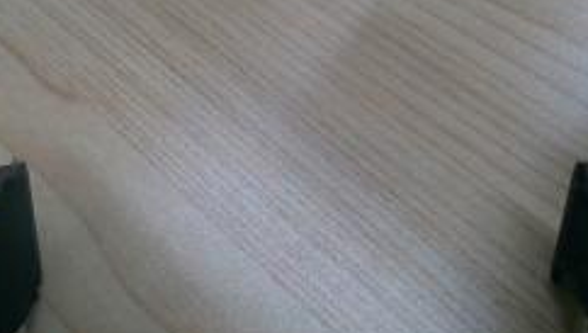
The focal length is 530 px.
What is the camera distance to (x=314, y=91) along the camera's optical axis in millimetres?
113

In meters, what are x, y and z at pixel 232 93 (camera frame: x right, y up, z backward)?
(-0.013, 0.015, -0.111)

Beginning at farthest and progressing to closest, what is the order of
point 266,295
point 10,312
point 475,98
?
point 475,98
point 266,295
point 10,312

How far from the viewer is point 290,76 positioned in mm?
114

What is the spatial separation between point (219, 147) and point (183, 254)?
23mm

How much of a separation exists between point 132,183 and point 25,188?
2.7 cm

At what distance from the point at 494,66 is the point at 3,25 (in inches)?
4.35

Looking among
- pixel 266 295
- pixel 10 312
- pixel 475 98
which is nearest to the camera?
pixel 10 312

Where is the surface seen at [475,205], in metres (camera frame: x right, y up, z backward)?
(0.034, -0.007, -0.105)

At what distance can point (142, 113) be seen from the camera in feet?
0.35

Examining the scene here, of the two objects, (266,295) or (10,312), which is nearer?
(10,312)

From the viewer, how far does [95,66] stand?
11.2 centimetres

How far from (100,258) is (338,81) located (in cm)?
6.0

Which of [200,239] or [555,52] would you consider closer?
[200,239]

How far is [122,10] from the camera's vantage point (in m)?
0.12

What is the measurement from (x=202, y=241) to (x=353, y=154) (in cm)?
3.4

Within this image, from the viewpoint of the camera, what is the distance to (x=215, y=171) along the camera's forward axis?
10.3 cm

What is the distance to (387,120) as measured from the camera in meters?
0.11

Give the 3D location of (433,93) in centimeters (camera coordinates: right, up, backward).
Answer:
(2.9, 1.6, -11.5)

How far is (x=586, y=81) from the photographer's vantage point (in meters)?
0.12

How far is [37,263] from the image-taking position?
0.09 meters

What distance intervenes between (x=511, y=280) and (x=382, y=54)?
53 millimetres

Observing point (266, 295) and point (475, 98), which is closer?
point (266, 295)
